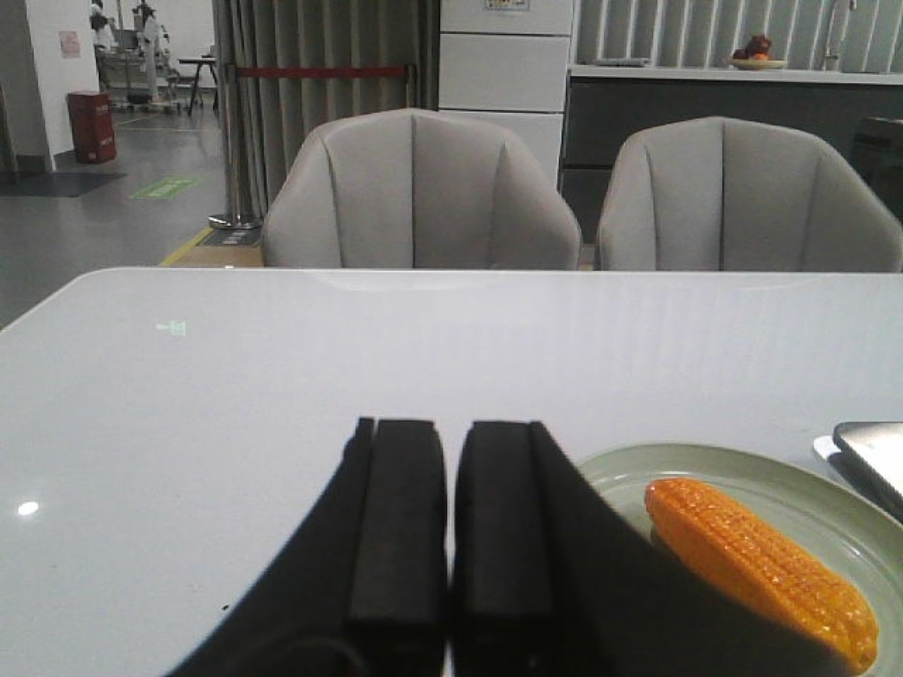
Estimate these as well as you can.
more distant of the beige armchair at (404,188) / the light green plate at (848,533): The beige armchair
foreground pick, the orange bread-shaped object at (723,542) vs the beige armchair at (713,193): The orange bread-shaped object
